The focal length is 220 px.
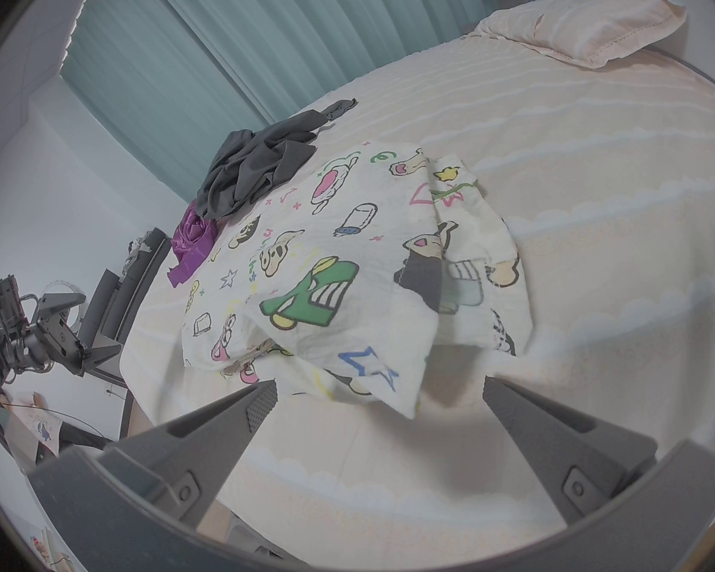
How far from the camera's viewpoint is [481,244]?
11.6cm

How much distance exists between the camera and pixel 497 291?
10.1 centimetres

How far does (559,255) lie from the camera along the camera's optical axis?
3.81 inches

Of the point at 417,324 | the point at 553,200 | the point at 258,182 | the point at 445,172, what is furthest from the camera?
the point at 258,182

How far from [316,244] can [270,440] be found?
14.4 centimetres

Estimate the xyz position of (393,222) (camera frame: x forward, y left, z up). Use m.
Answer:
(0.137, -0.023, 0.041)

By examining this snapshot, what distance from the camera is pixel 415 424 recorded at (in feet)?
0.329

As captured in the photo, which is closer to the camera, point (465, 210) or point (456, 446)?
point (456, 446)

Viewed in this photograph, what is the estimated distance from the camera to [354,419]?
0.385 feet

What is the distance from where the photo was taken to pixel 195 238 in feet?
1.466

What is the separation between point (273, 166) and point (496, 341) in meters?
0.421

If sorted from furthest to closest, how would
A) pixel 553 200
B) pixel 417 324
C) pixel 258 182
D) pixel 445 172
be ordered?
pixel 258 182, pixel 445 172, pixel 553 200, pixel 417 324

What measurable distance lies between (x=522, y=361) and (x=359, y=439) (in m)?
0.095

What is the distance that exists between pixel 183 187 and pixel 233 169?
7.859 feet

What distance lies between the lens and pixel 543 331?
0.087 m

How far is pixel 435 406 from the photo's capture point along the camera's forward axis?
0.100 meters

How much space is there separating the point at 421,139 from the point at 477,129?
0.216 ft

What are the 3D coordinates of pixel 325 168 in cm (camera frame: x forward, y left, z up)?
(19.4, 3.2, 11.1)

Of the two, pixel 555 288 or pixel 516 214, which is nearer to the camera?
pixel 555 288

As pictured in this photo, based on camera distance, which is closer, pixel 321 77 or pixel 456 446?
pixel 456 446

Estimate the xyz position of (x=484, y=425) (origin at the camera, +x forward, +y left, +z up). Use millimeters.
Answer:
(83, -58, -66)

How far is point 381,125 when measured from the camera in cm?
30.2

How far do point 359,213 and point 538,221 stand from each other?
0.124 m
